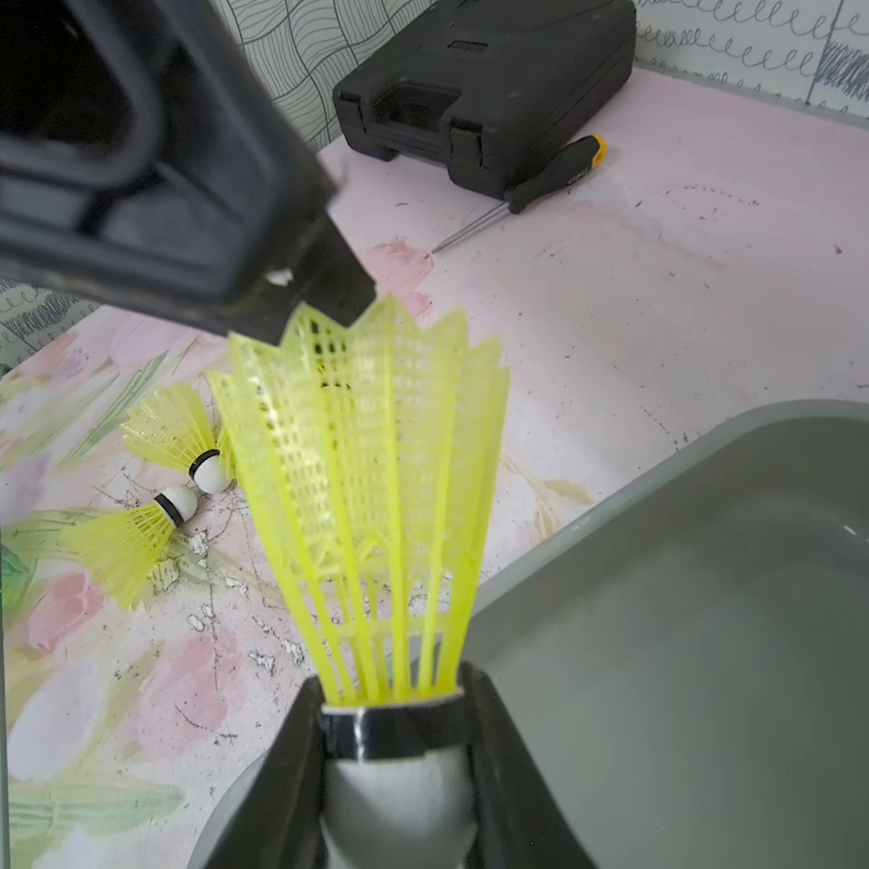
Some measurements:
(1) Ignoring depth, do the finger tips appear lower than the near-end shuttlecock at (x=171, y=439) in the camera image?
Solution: yes
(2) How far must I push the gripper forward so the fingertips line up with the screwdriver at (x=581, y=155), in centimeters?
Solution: approx. 38.2 cm
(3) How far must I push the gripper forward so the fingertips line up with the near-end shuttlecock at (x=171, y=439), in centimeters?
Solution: approx. 24.6 cm
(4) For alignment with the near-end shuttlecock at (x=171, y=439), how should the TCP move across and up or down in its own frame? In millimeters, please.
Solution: left: 160 mm; down: 77 mm
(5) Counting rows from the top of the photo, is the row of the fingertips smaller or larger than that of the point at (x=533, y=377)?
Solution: larger
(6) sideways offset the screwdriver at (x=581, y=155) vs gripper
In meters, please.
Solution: right: 0.152 m
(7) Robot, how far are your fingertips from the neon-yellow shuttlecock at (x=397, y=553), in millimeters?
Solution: approx. 35 mm
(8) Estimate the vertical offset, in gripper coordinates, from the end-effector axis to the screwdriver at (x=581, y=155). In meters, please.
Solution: up: 0.095 m
